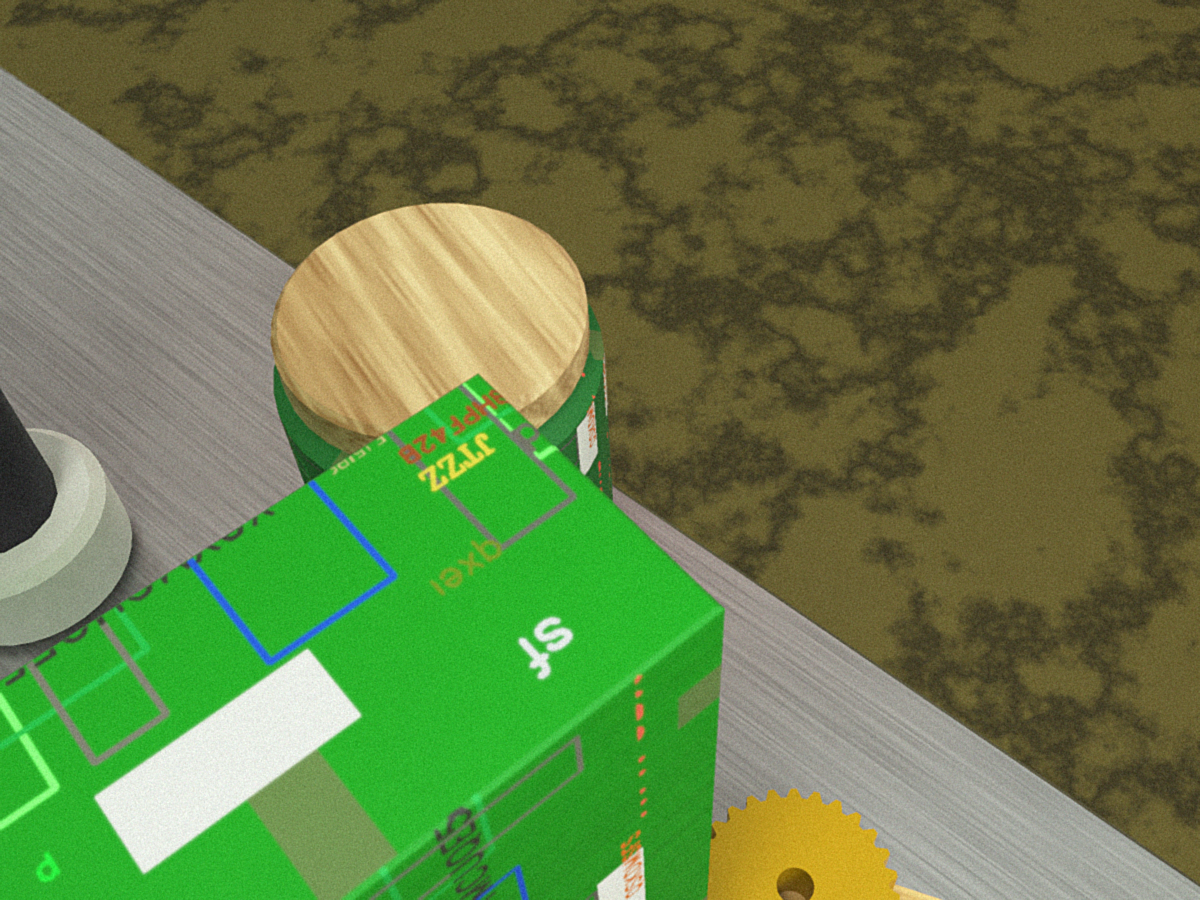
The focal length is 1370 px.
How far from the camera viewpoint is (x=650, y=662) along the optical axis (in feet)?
0.64

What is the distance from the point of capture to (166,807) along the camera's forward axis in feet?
0.60

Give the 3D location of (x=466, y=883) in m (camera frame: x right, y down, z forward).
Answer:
(-0.019, 0.063, 0.199)

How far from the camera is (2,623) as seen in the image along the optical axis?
43.5 cm

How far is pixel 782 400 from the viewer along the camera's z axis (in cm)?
142.7

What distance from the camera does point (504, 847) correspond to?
200 mm

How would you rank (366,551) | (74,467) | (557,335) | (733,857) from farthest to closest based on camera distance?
(74,467) → (733,857) → (557,335) → (366,551)

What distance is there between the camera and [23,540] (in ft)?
1.42

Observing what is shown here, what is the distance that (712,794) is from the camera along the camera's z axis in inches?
9.95

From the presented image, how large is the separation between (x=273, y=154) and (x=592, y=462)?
142.7 cm

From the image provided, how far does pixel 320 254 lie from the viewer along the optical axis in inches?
14.29

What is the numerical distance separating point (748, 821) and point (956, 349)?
3.756 ft

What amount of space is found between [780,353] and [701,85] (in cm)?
45.3

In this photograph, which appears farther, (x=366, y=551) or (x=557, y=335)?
(x=557, y=335)

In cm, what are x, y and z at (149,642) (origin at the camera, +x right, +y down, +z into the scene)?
(-6.5, 2.8, 19.9)

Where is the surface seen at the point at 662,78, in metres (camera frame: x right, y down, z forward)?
(0.080, -0.473, 1.747)

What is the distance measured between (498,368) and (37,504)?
0.597ft

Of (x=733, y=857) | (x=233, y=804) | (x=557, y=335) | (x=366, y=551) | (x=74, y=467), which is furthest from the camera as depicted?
(x=74, y=467)

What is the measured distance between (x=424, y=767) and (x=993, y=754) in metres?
0.27

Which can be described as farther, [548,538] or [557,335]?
[557,335]

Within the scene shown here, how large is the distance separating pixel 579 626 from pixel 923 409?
1262mm

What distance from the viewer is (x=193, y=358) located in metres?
0.52
